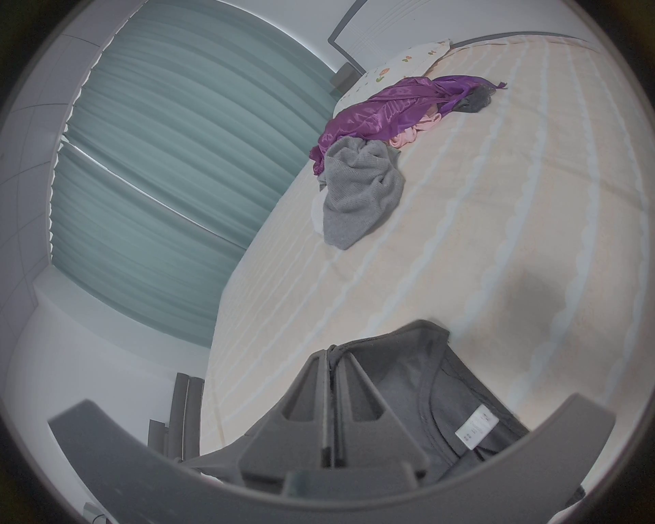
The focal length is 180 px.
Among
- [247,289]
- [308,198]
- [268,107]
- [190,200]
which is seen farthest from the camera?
[190,200]

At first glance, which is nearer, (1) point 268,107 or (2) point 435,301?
(2) point 435,301

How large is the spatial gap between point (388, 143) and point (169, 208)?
1669 millimetres

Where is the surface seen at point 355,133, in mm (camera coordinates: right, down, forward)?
(54, -246, 294)

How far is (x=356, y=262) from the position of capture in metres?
0.28

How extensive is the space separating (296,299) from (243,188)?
129.9cm

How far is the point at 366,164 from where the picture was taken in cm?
25.7

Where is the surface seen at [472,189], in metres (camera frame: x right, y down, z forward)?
(0.181, -0.089, 0.172)

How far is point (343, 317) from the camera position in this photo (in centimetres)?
24.9

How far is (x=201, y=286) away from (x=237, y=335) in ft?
4.65

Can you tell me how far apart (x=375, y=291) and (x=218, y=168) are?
1508mm

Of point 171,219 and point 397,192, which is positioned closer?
point 397,192

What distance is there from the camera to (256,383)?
1.099 ft

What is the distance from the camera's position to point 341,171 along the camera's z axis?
26.9cm

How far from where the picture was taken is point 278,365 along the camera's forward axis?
0.31 m

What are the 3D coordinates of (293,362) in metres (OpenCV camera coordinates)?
(-0.060, 0.177, 0.283)

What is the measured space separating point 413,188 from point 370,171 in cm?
7.4

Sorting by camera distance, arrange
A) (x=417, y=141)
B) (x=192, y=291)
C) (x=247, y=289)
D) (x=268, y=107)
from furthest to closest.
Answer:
(x=192, y=291) > (x=268, y=107) > (x=247, y=289) > (x=417, y=141)

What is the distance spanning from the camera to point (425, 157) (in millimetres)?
260

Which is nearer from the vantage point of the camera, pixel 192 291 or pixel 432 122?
pixel 432 122

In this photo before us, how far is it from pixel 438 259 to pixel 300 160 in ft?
4.79

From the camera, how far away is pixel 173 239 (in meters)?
1.28

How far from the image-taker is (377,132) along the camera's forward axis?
307mm
